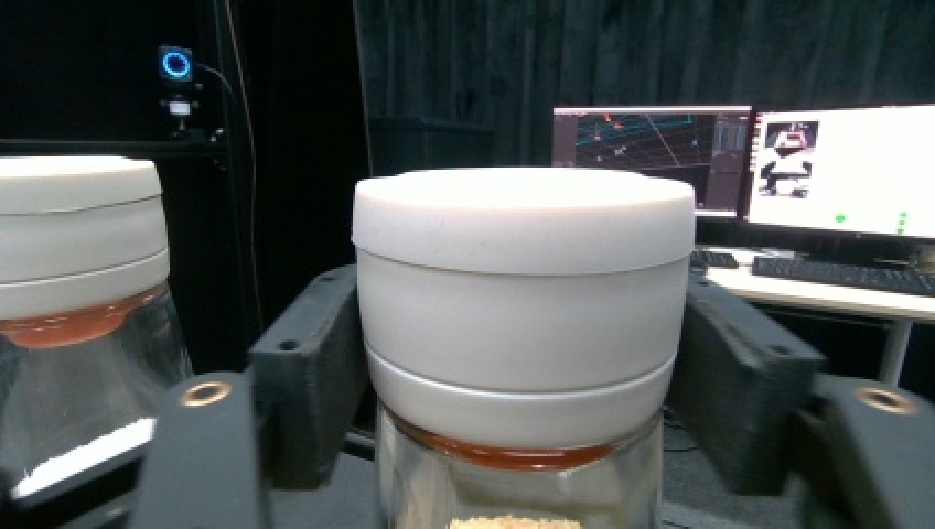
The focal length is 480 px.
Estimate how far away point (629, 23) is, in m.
2.131
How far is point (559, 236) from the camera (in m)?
0.062
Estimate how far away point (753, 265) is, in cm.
140.7
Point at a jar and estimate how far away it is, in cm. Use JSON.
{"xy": [523, 258], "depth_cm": 6.2}
